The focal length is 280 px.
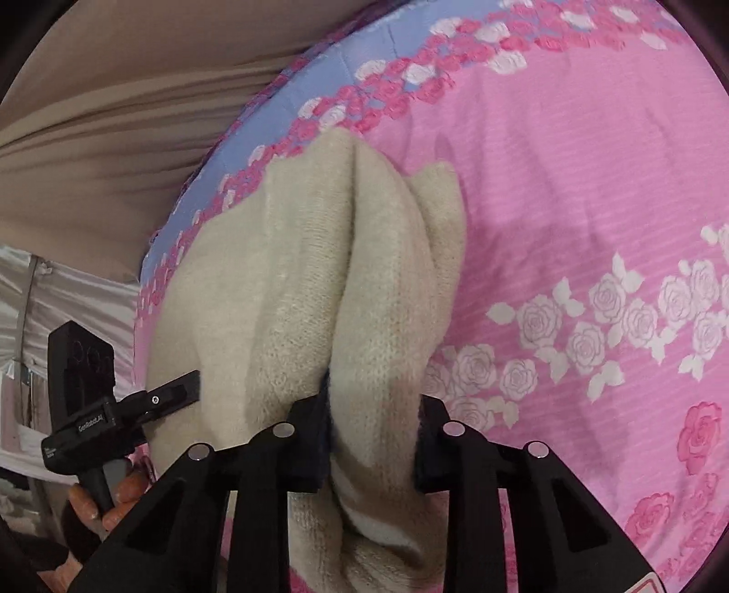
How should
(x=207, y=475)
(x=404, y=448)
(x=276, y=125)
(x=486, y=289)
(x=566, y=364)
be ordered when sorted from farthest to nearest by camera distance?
(x=276, y=125)
(x=486, y=289)
(x=566, y=364)
(x=404, y=448)
(x=207, y=475)

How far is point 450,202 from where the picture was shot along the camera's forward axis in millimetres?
135

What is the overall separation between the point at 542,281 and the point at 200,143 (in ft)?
2.24

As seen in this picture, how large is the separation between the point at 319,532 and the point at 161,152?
2.371 ft

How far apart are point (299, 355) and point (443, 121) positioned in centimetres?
18.7

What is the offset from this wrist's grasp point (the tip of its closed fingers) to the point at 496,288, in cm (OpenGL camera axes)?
(6.6, 4.6, -0.5)

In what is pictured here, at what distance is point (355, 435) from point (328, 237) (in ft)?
0.26

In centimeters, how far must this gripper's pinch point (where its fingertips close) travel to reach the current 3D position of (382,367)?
4.5

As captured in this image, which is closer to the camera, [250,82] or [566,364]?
[566,364]

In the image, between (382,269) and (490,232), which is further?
(490,232)

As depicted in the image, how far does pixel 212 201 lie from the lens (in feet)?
1.27

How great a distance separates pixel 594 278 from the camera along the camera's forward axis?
0.10 m

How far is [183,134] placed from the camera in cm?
42.8

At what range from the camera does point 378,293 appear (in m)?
0.10

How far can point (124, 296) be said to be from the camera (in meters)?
0.68

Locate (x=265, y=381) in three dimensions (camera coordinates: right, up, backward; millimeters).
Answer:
(-38, -28, -101)

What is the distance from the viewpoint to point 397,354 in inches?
3.51

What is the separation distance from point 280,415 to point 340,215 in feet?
0.28

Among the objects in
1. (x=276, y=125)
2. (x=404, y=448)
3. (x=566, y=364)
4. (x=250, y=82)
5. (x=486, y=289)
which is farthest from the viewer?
(x=250, y=82)

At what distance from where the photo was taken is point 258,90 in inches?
15.42

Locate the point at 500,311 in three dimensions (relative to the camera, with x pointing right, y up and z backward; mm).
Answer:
(68, -2, -131)

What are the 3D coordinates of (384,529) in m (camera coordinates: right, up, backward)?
(0.007, -0.080, -0.079)

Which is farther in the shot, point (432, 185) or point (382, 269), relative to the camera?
point (432, 185)

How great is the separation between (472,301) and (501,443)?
74mm

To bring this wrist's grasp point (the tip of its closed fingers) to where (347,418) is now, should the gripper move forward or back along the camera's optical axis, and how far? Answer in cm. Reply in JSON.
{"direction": "back", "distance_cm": 4.1}

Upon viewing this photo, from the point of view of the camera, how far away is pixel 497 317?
5.18 inches

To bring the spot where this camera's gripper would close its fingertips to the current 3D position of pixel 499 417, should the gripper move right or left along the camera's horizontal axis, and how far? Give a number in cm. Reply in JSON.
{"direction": "right", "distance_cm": 6.5}
